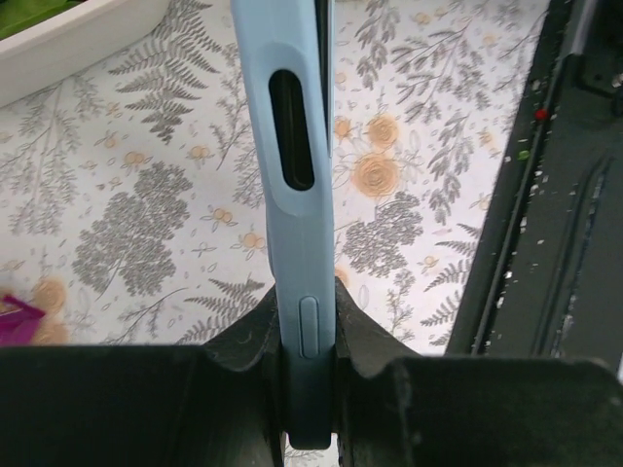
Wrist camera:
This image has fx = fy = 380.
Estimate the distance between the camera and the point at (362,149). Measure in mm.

349 millimetres

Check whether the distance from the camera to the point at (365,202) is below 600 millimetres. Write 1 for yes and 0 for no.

1

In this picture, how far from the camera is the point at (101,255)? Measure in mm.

335 millimetres

